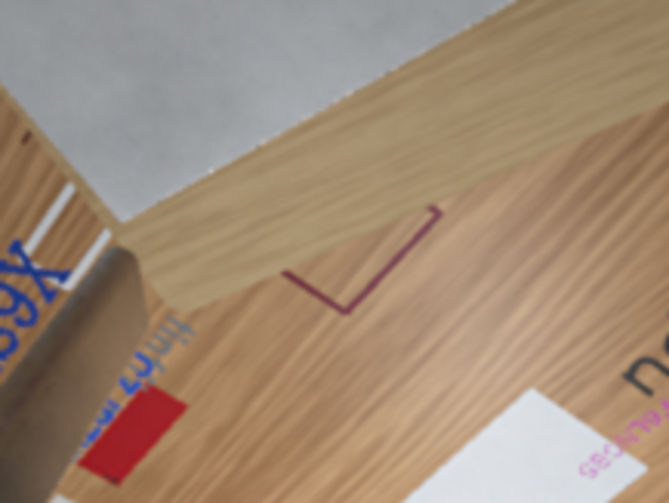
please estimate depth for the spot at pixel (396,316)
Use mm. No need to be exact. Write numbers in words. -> three hundred seventy-nine millimetres
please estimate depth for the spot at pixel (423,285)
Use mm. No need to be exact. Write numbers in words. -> three hundred sixty-eight millimetres
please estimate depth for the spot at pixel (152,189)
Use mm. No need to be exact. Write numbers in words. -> three hundred twenty-seven millimetres
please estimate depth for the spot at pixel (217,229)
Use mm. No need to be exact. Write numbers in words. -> three hundred sixty-eight millimetres
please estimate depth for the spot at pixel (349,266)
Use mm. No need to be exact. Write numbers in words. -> three hundred sixty-nine millimetres
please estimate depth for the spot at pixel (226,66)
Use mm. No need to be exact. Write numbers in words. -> two hundred ninety-seven millimetres
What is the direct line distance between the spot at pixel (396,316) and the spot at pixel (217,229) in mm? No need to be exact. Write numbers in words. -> eighty-seven millimetres
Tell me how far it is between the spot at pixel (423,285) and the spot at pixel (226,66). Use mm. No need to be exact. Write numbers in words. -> one hundred thirty-two millimetres
